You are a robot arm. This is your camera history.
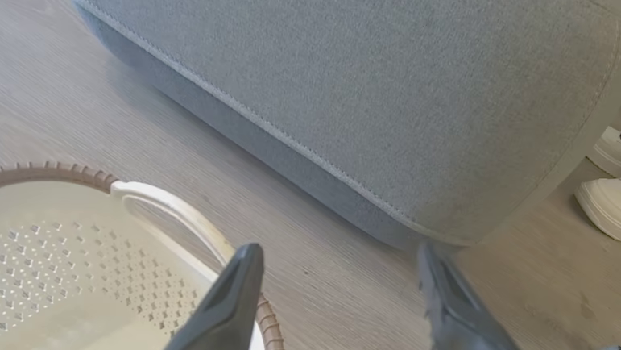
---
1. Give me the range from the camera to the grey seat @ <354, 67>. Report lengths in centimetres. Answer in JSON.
{"result_cm": 31.7}
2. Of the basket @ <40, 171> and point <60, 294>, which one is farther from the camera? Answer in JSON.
{"result": "point <60, 294>"}
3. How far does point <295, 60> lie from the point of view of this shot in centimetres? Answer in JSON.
{"result_cm": 34.4}
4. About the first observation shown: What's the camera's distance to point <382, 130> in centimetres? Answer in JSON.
{"result_cm": 33.0}
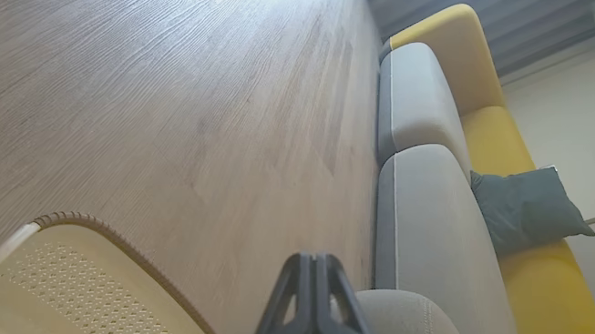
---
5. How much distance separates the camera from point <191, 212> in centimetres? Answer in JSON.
{"result_cm": 80.4}
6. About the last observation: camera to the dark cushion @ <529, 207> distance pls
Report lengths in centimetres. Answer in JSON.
{"result_cm": 184.2}
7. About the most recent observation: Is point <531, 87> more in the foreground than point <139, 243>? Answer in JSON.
{"result": false}
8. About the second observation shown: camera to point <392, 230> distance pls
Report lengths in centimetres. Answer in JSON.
{"result_cm": 150.0}
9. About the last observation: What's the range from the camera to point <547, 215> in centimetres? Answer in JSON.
{"result_cm": 180.5}
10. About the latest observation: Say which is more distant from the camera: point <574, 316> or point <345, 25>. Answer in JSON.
{"result": "point <345, 25>"}
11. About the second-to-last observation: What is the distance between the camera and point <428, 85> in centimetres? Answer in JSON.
{"result_cm": 29.0}
